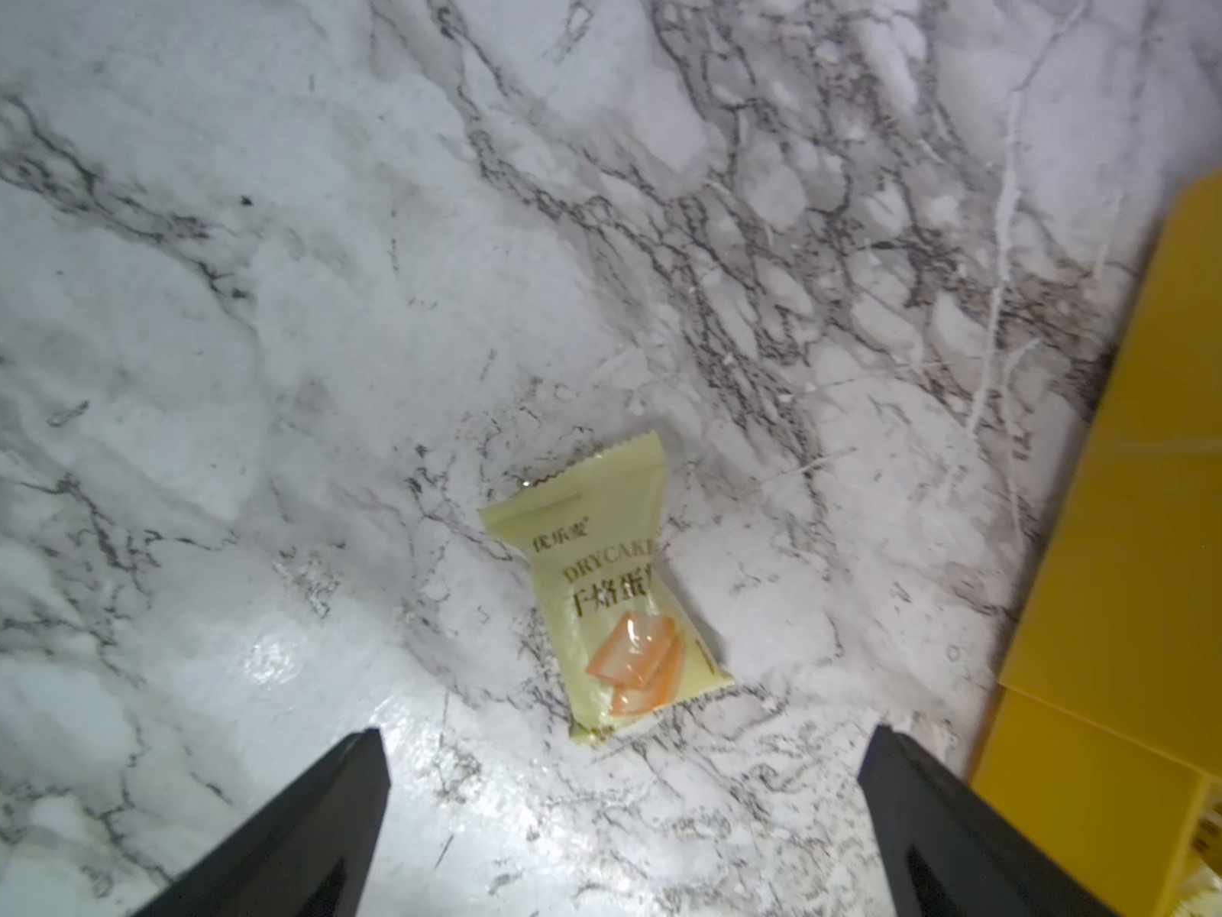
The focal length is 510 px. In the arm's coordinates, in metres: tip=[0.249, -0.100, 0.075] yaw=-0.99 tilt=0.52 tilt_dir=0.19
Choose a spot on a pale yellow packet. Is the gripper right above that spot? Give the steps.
Pale yellow packet: pixel (583, 520)
Where the gripper would land: (579, 657)
Offset right in the image ≈ 0.002 m
Offset up in the image ≈ 0.036 m
Image right, in the arm's axes = (cos(yaw), sin(yaw)) = (cos(-0.99), sin(-0.99)) = (0.549, -0.836)
Image up, in the arm's axes = (-sin(yaw), cos(yaw)) = (0.836, 0.549)
Move = offset right × image right + offset up × image up = 0.002 × (0.549, -0.836) + 0.036 × (0.836, 0.549) = (0.031, 0.018) m
Target = tip + move = (0.249, -0.100) + (0.031, 0.018) = (0.280, -0.082) m
Distance to move = √(0.031² + 0.018²) = 0.036 m
Lined up (within 0.02 m)? 0.036 ≥ 0.02, so no
